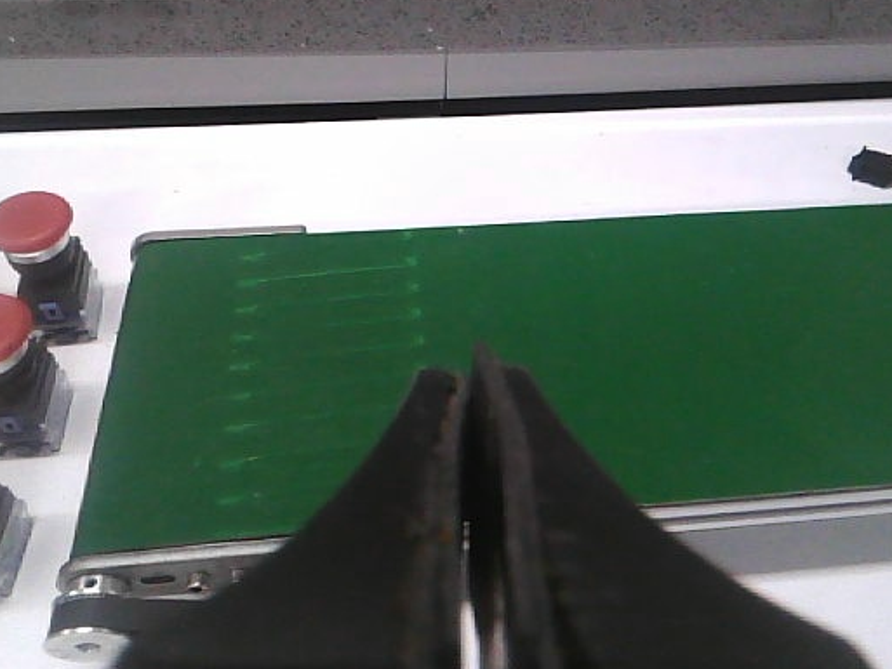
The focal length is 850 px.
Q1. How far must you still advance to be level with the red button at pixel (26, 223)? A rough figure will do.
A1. 277 mm

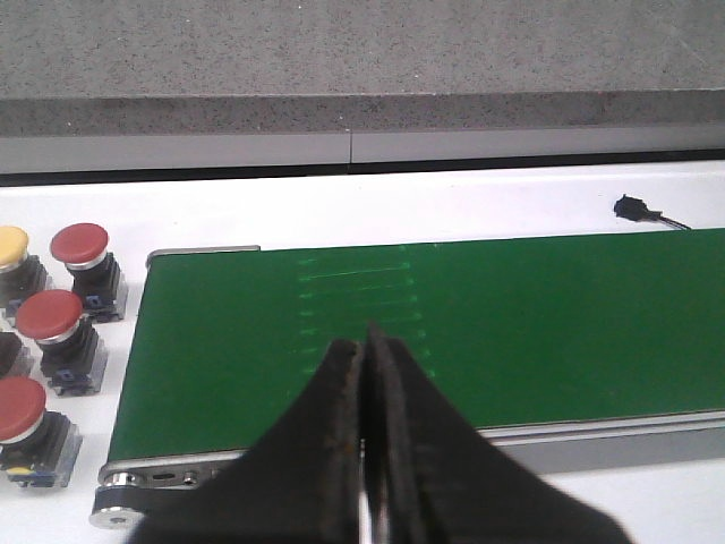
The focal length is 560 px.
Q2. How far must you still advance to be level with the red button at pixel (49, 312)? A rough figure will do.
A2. 224 mm

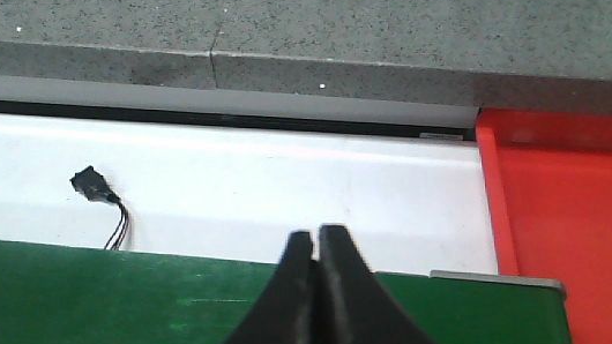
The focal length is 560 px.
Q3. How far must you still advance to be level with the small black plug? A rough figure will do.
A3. 327 mm

